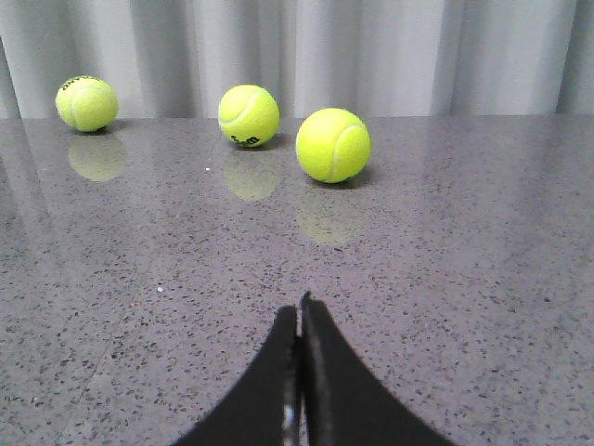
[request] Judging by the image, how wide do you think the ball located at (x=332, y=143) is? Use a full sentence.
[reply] The width across the ball located at (x=332, y=143) works out to 0.066 m.
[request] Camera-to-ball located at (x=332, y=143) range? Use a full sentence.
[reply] The distance between the lens and the ball located at (x=332, y=143) is 0.381 m.
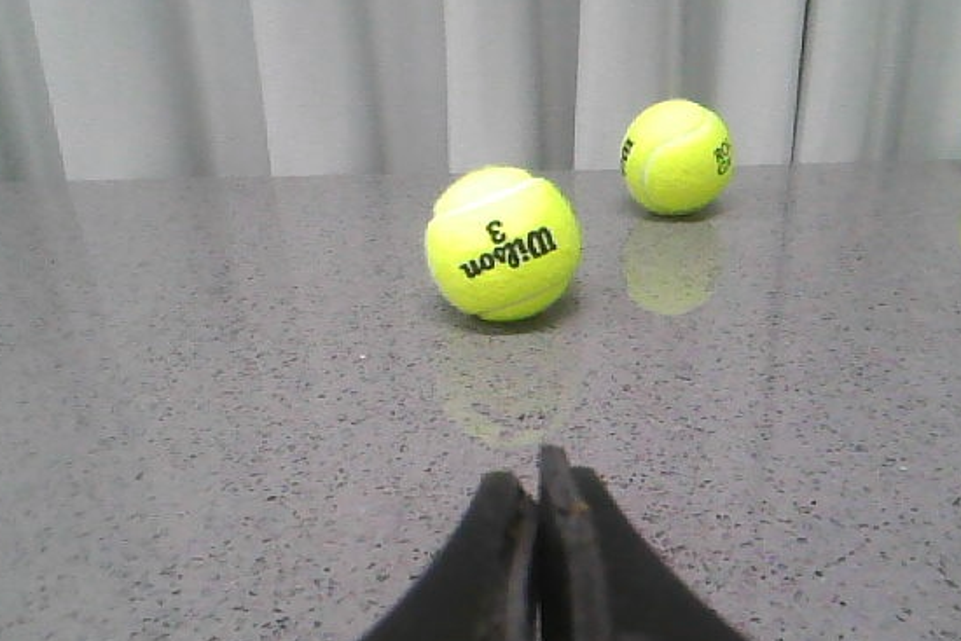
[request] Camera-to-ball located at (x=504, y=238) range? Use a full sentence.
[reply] The distance between the lens and the ball located at (x=504, y=238) is 0.366 m.
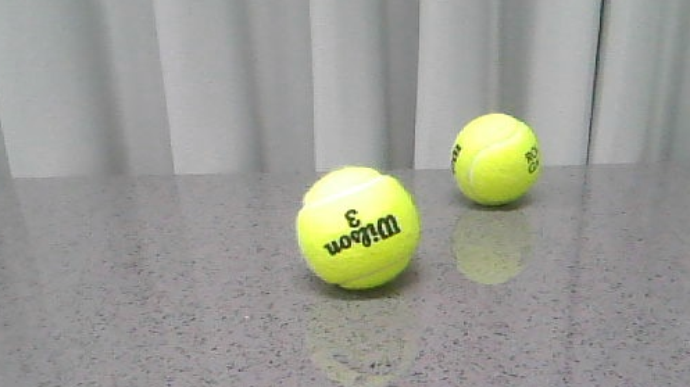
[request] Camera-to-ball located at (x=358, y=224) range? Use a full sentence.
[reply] The distance between the lens and the ball located at (x=358, y=224) is 0.367 m.
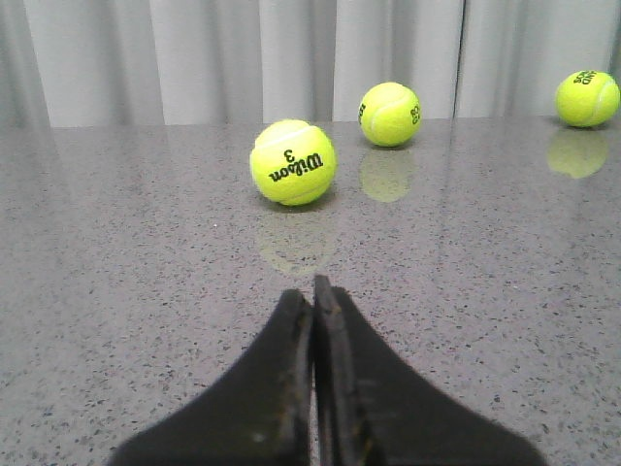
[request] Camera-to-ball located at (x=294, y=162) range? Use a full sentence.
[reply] The distance between the lens and the ball located at (x=294, y=162) is 0.366 m.
